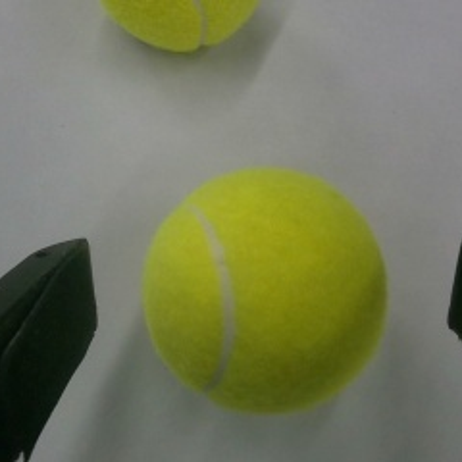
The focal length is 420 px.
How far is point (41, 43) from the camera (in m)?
0.17
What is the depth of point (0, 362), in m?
0.06
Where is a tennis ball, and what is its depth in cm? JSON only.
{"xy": [266, 282], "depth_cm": 8.9}
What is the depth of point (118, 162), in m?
0.16
